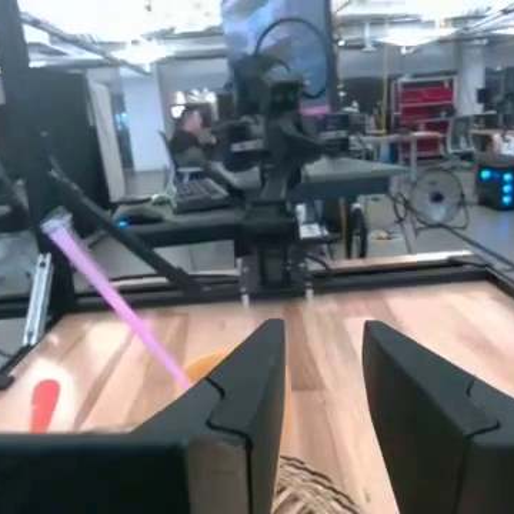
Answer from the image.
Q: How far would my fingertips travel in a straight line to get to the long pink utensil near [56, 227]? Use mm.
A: About 157 millimeters
